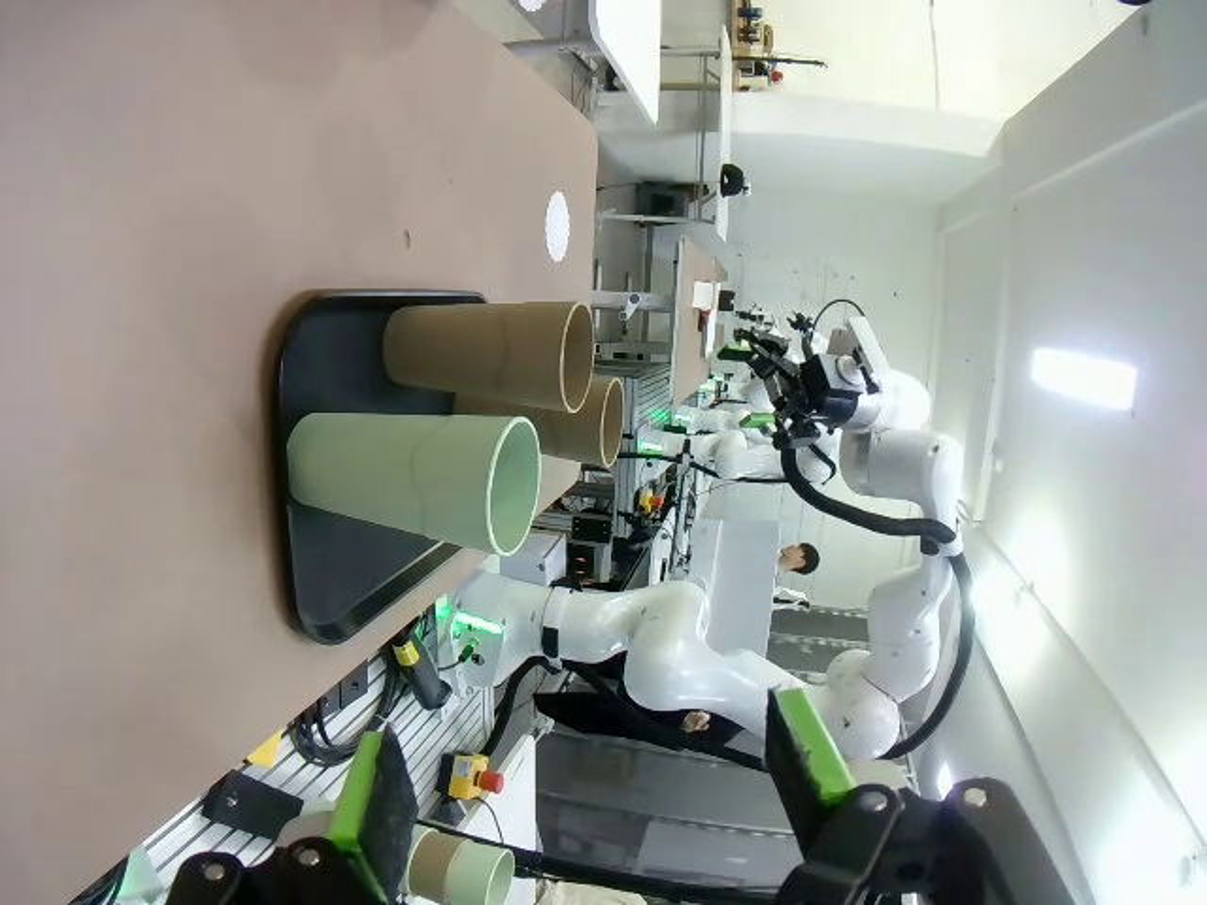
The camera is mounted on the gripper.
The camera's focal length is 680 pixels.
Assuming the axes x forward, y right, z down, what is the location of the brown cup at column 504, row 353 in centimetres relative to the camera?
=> (48.2, -6.3, -8.1)
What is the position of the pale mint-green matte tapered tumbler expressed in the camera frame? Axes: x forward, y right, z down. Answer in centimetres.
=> (37.8, -7.6, 0.7)
